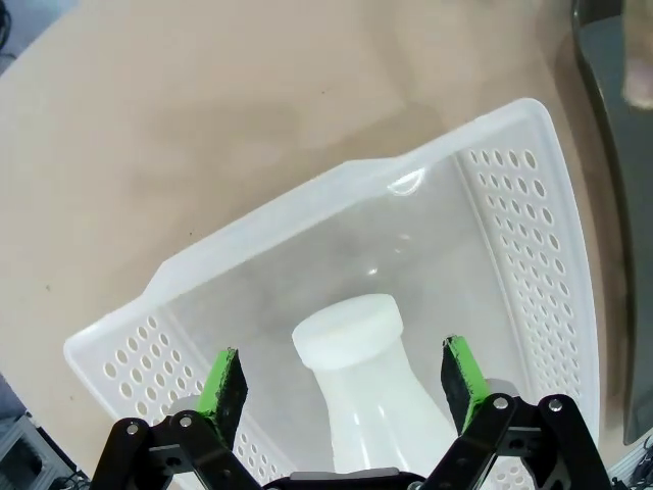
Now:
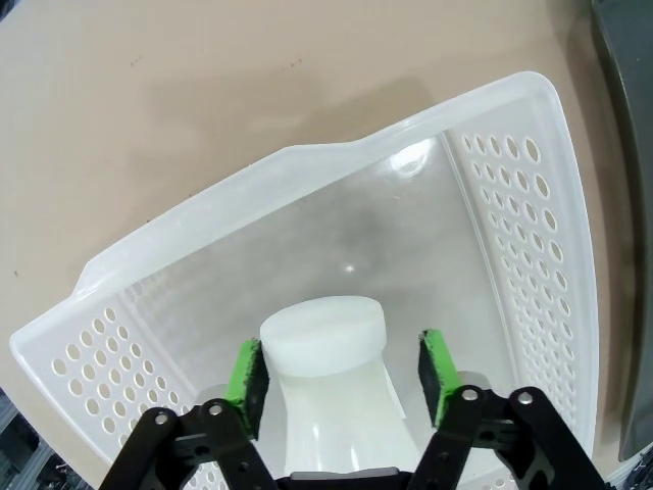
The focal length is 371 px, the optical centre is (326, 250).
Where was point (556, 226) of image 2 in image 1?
[553, 220]
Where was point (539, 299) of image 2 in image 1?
[541, 287]
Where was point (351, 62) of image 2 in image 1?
[373, 91]
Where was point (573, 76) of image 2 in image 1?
[560, 94]
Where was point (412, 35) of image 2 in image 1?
[424, 66]
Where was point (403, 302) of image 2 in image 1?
[422, 300]
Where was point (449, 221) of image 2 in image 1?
[459, 225]
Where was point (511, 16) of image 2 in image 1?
[506, 45]
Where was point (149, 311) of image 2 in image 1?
[188, 319]
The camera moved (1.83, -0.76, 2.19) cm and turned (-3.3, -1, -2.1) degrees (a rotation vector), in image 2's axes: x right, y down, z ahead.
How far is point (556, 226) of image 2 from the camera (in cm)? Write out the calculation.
Same point in image 1: (553, 220)
Lens distortion: too large to triangulate
Estimated depth ≈ 10.2 cm
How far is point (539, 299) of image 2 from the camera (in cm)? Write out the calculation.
Same point in image 1: (541, 287)
Lens distortion: too large to triangulate
Estimated depth ≈ 13.8 cm
